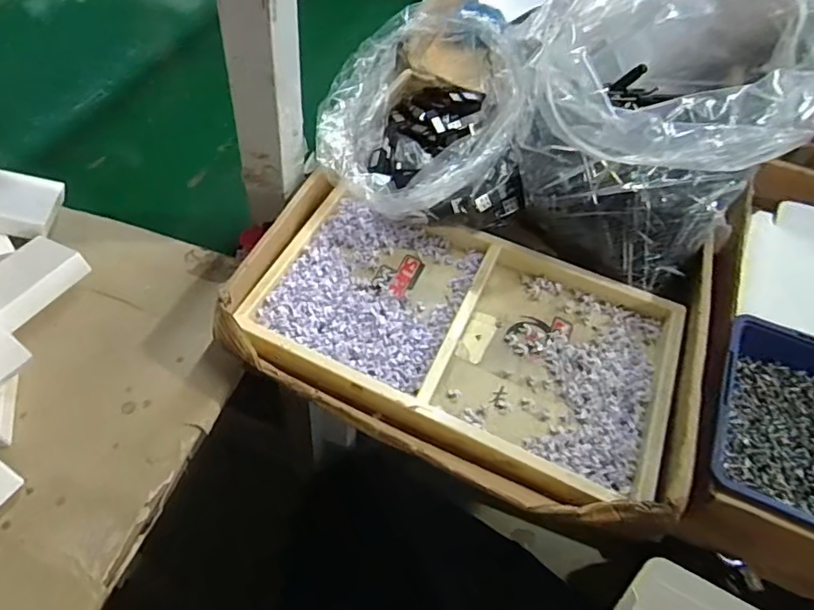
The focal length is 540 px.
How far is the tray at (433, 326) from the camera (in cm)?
44.9
